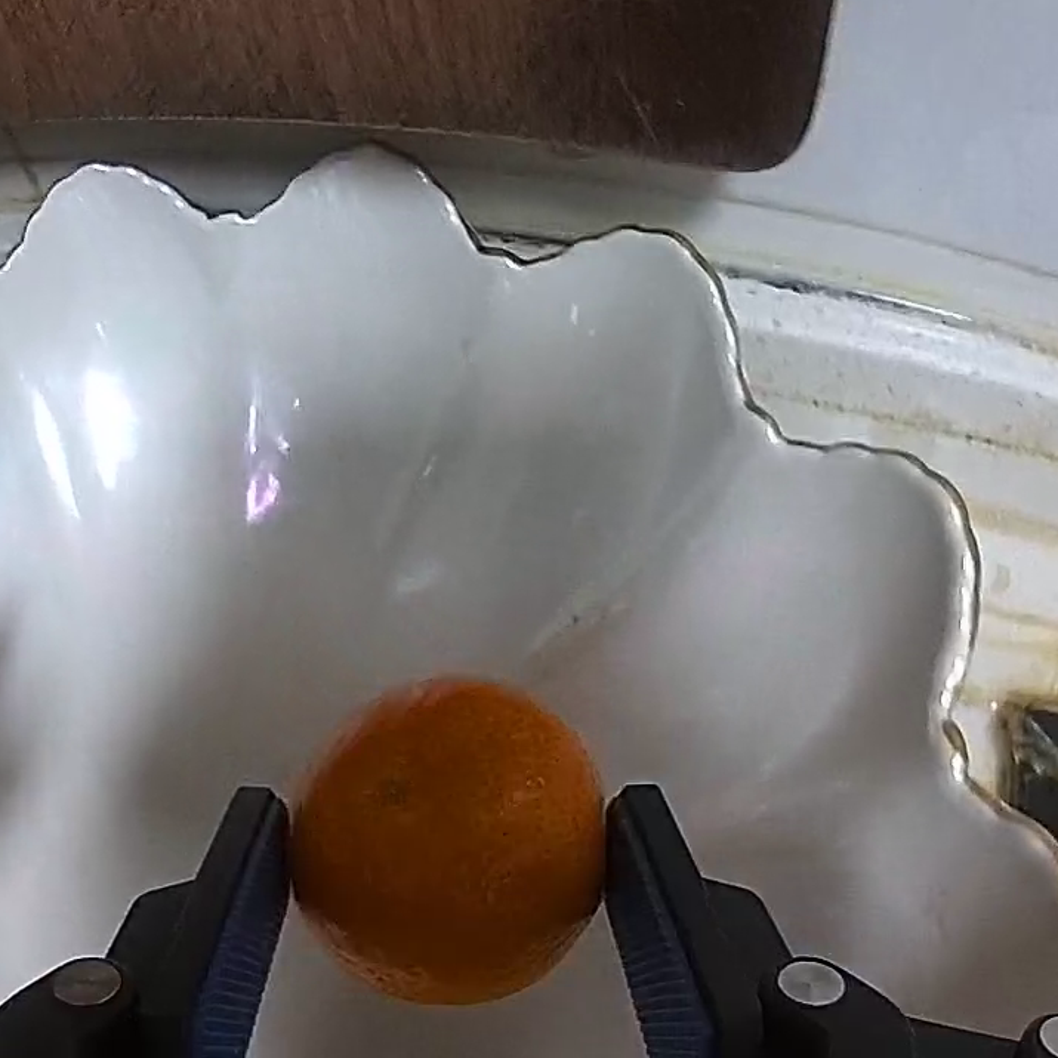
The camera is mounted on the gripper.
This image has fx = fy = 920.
The orange at (452, 817) is how far from the scalloped white bowl at (132, 503), in cm?
Answer: 12.1cm
Width across the orange, please. Use cm.
Answer: 3.9cm
